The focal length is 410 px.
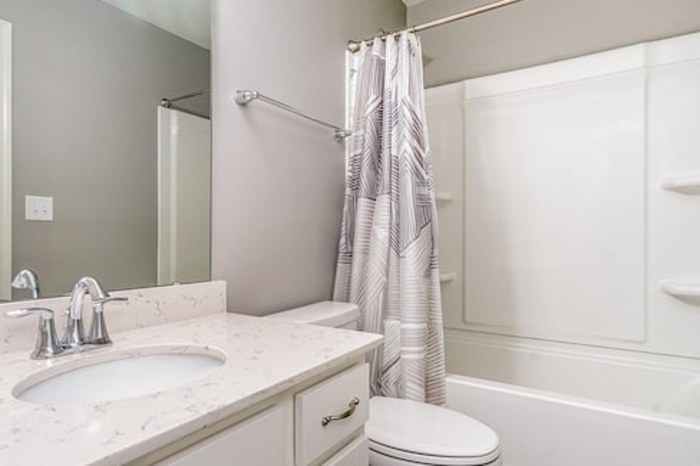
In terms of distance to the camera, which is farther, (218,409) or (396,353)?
(396,353)

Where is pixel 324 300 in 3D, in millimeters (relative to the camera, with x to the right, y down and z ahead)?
(-117, 303, 1816)

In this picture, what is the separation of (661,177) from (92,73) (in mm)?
2286

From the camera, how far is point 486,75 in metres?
2.41

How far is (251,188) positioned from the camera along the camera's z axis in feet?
4.64

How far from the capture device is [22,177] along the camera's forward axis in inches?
32.7

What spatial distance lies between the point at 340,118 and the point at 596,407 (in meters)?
1.52

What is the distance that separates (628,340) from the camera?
2012 mm

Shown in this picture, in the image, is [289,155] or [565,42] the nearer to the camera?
[289,155]

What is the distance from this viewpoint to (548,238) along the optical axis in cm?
221

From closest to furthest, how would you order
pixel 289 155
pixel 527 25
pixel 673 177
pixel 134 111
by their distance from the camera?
pixel 134 111
pixel 289 155
pixel 673 177
pixel 527 25

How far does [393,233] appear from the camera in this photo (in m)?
1.69

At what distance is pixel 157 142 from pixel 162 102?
0.39ft

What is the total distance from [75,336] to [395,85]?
1.47m

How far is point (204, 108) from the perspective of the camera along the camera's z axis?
4.11 feet

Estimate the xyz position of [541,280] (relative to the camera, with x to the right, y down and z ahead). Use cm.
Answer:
(99, 25, 222)

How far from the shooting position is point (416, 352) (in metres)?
1.60

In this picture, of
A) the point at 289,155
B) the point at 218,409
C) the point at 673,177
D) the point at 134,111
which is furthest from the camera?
the point at 673,177

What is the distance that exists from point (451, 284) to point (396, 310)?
0.87 meters

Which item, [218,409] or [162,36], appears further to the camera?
[162,36]

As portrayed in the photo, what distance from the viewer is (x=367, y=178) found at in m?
1.78

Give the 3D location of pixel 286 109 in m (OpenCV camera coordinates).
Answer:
(-0.25, -0.47, 1.57)

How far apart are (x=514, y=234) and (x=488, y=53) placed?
1.03m
